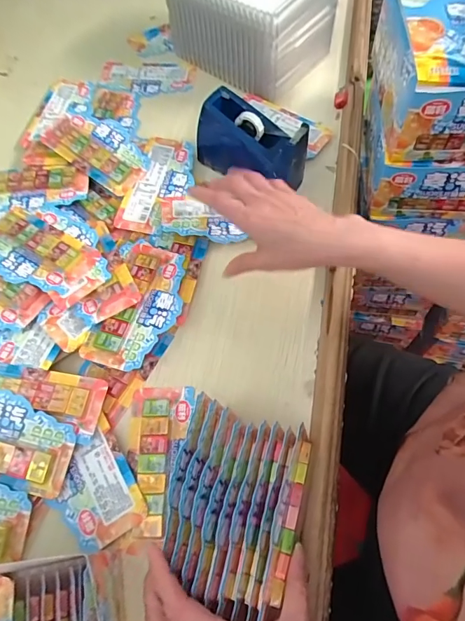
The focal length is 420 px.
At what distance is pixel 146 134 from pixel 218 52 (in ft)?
0.517

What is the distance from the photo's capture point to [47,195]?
52.1cm

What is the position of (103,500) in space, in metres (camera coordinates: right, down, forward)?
(-0.114, 0.168, 0.372)

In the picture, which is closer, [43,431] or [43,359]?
[43,431]

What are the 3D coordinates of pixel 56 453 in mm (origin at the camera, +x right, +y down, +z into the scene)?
(-159, 129, 380)

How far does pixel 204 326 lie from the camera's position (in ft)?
1.486

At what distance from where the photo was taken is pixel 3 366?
16.43 inches

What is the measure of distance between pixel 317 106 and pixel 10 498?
60.7 centimetres

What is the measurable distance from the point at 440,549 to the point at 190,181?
0.454 m

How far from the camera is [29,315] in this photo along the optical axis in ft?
1.439

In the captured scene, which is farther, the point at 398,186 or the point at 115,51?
the point at 115,51

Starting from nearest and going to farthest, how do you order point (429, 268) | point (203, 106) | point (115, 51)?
point (429, 268) < point (203, 106) < point (115, 51)

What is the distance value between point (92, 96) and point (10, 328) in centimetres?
38.6

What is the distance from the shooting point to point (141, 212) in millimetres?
509

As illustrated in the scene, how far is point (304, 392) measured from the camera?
420 mm

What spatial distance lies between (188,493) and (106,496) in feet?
0.315

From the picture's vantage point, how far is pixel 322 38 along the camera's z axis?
606mm

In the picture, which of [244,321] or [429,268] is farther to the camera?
[244,321]

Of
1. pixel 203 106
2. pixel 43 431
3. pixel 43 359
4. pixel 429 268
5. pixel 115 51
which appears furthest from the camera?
pixel 115 51

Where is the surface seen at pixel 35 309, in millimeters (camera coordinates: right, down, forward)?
(-207, -1, 442)

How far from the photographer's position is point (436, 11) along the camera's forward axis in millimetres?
437

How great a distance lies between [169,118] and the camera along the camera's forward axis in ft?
2.034

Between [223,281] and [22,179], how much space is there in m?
0.292
